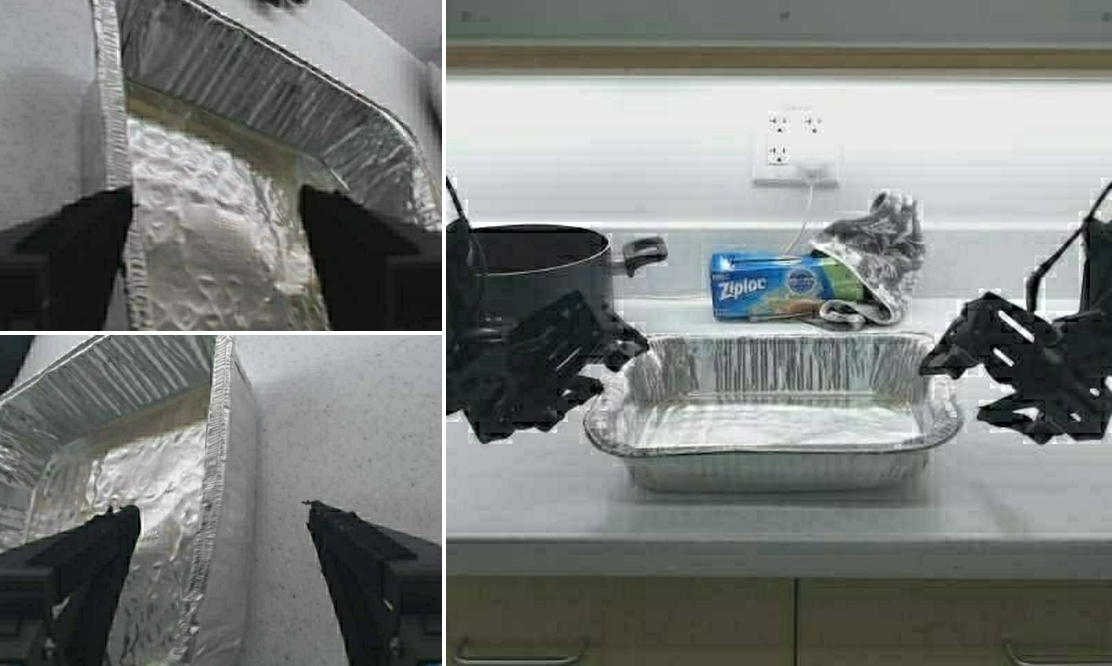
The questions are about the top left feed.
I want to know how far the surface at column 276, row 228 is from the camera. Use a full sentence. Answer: The distance between the lens and the surface at column 276, row 228 is 13.0 inches.
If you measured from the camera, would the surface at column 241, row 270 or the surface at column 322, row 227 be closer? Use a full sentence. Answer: Of the surface at column 241, row 270 and the surface at column 322, row 227, nearest the camera position is the surface at column 322, row 227.
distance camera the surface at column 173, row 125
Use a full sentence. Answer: The camera is separated from the surface at column 173, row 125 by 12.4 inches.
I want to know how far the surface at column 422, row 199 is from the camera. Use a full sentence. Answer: The distance between the lens and the surface at column 422, row 199 is 16.1 inches.
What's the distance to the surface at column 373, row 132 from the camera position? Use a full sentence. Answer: From where the picture was taken, the surface at column 373, row 132 is about 16.5 inches away.
